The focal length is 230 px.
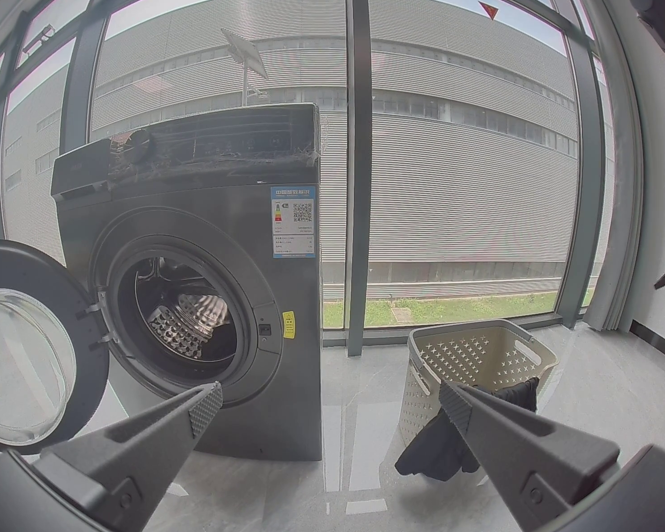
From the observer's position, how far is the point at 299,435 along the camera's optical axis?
490 millimetres

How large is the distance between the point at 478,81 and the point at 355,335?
133.4 centimetres

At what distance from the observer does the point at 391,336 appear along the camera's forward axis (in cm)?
111.8

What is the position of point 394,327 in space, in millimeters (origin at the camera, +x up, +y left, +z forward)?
(-314, -317, 1163)

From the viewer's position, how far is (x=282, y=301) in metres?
0.38

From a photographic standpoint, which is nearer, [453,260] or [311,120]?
[311,120]

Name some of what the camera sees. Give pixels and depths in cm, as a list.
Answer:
- drum (182, 328): 51.0 cm

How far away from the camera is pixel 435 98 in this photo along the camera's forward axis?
0.84 m

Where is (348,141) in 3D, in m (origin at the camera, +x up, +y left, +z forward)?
(0.488, -0.065, 0.850)

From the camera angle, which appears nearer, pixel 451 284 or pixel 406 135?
pixel 406 135

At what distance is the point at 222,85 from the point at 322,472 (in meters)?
1.47

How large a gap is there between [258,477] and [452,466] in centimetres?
49.8

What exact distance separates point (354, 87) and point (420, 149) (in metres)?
0.38

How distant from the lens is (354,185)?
829mm

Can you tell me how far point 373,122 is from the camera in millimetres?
870

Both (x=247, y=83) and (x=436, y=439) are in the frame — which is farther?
(x=247, y=83)

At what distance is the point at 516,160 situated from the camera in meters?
0.94

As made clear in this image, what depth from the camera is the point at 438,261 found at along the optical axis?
107.5 cm
